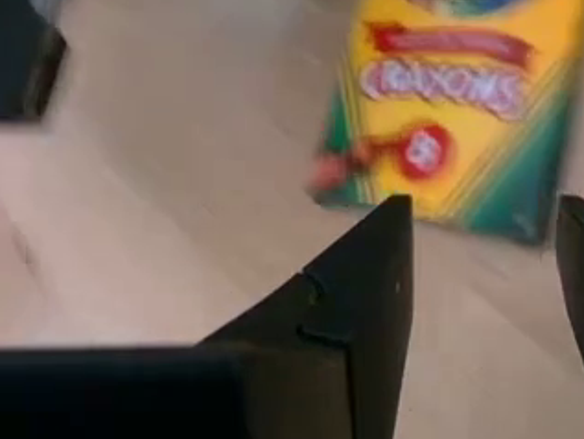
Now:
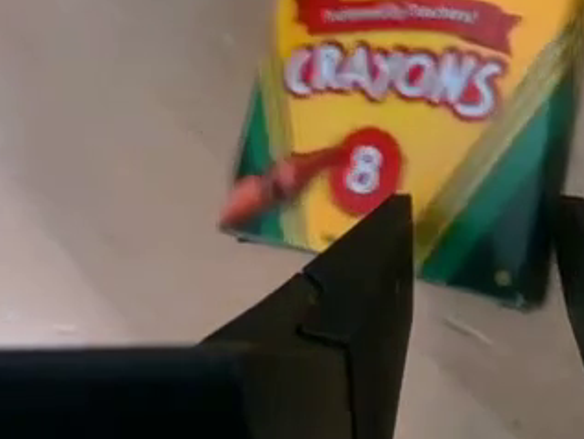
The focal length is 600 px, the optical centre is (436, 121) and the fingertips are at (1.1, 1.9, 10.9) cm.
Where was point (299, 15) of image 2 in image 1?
[369, 39]
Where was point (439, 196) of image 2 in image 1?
[476, 167]
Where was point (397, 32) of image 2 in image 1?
[445, 53]
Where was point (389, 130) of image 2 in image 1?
[439, 121]
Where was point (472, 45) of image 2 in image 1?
[501, 64]
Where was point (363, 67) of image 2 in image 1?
[420, 77]
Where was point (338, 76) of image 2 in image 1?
[400, 83]
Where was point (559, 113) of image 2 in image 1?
[562, 115]
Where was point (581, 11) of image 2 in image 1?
[579, 46]
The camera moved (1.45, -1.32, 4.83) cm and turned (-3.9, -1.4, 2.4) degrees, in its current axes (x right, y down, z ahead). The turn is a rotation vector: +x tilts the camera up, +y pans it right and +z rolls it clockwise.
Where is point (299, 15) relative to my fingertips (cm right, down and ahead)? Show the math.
In image 1: (369, 39)
Lens distortion: small
With the camera's turn undone = (369, 39) rotated by (3.9, 1.4, -2.4) degrees = (379, 0)
Parallax in x = 379 - 299 = 80 px
Pixels from centre = 379 - 436 = -57 px
Depth = (focal length * move right - pixels from centre * move ahead) / parallax = (600 * 1.45 - (-57) * 4.83) / 80 = (870 - (-275.31)) / 80 = 1145.31 / 80 = 14.3 cm
Right of the camera = (x - centre x) * depth / focal length = (299 - 436) * 14.3 / 600 = -3.3 cm
Down from the camera = (y - centre y) * depth / focal length = (15 - 121) * 14.3 / 600 = -2.5 cm
Offset = (right, down, depth) - fingertips = (-3.3, -2.5, 14.3) - (1.1, 1.9, 10.9) = (-4.4, -4.4, 3.4) cm
Would the fingertips close on that exact spot? no
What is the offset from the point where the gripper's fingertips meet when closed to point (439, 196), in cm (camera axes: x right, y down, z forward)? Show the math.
In image 1: (476, 167)
Lens distortion: small
With the camera's turn undone = (476, 167) rotated by (3.9, 1.4, -2.4) degrees = (492, 124)
Parallax in y = 124 - 196 = -72 px
Pixels from centre = 124 - 121 = 3 px
Depth = (focal length * move down - pixels from centre * move ahead) / parallax = (600 * (-1.32) - 3 * 4.83) / (-72) = (-792 - 14.49) / (-72) = -806.49 / (-72) = 11.2 cm
Right of the camera = (x - centre x) * depth / focal length = (439 - 436) * 11.2 / 600 = 0.1 cm
Down from the camera = (y - centre y) * depth / focal length = (196 - 121) * 11.2 / 600 = 1.4 cm
Offset = (right, down, depth) - fingertips = (0.1, 1.4, 11.2) - (1.1, 1.9, 10.9) = (-1.0, -0.5, 0.3) cm
Would the fingertips close on that exact spot? yes
